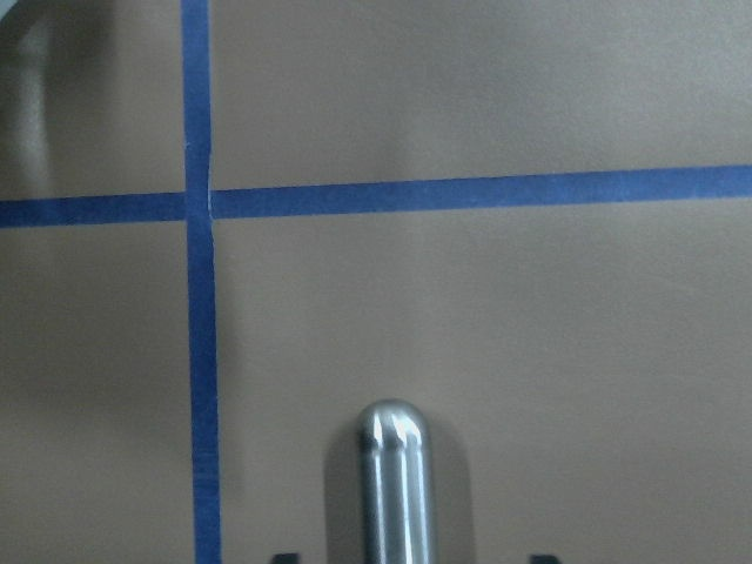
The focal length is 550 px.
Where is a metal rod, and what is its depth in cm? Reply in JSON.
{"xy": [395, 445], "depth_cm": 16.5}
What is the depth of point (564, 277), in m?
0.171
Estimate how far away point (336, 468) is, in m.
0.180
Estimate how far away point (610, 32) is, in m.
0.169
